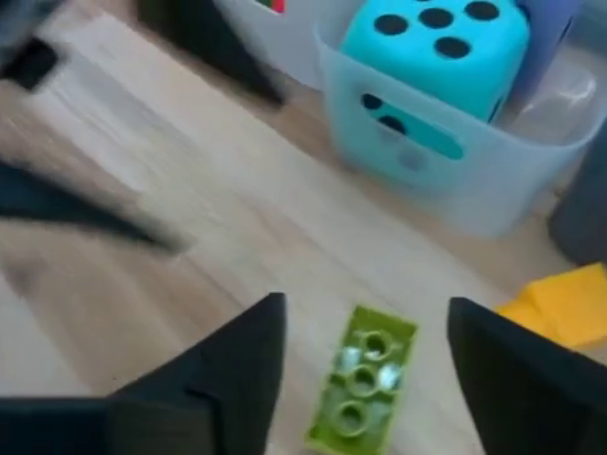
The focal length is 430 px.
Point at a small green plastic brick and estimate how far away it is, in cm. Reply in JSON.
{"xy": [362, 384], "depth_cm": 18.1}
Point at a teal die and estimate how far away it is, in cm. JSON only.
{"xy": [436, 53], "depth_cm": 19.5}
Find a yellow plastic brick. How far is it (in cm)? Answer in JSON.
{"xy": [570, 306], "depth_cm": 18.9}
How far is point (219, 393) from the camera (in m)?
0.061
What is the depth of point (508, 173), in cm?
18.8
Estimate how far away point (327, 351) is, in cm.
21.1
